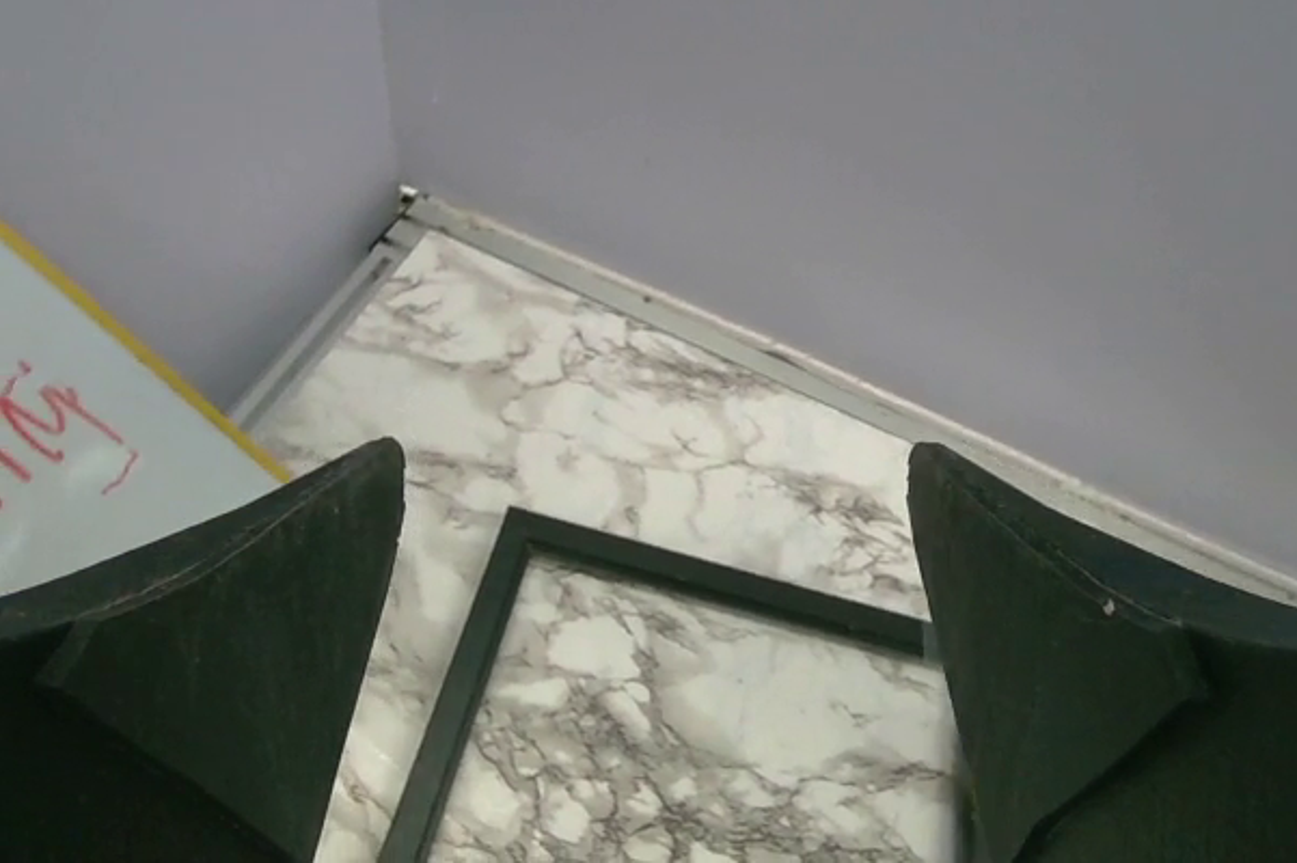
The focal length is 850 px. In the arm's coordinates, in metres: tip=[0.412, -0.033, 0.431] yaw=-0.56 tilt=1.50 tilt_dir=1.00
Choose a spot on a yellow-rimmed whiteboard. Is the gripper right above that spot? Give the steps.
Yellow-rimmed whiteboard: pixel (117, 458)
Spot straight below the gripper: (514, 802)
Error right in the image: about -0.209 m
Error up in the image: about 0.119 m
Image right, in the arm's axes = (cos(yaw), sin(yaw)) = (cos(-0.56), sin(-0.56)) = (0.847, -0.531)
Image up, in the arm's axes = (-sin(yaw), cos(yaw)) = (0.531, 0.847)
Move = error right * image right + error up * image up = -0.209 * (0.847, -0.531) + 0.119 * (0.531, 0.847) = (-0.114, 0.212) m
Goal = tip + move = (0.412, -0.033) + (-0.114, 0.212) = (0.298, 0.179) m
Length of the move = sqrt((-0.114)^2 + 0.212^2) = 0.241 m
Lined up (within 0.02 m)? 0.241 >= 0.02, so no
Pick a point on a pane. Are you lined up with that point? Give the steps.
Pane: pixel (654, 728)
Spot straight below the gripper: (514, 802)
Error right in the image: about 0.080 m
Error up in the image: about 0.044 m
Image right, in the arm's axes = (cos(yaw), sin(yaw)) = (cos(-0.56), sin(-0.56)) = (0.847, -0.531)
Image up, in the arm's axes = (-sin(yaw), cos(yaw)) = (0.531, 0.847)
Move = error right * image right + error up * image up = 0.080 * (0.847, -0.531) + 0.044 * (0.531, 0.847) = (0.091, -0.005) m
Goal = tip + move = (0.412, -0.033) + (0.091, -0.005) = (0.503, -0.038) m
Length of the move = sqrt(0.091^2 + (-0.005)^2) = 0.091 m
Lined up (within 0.02 m)? 0.091 >= 0.02, so no
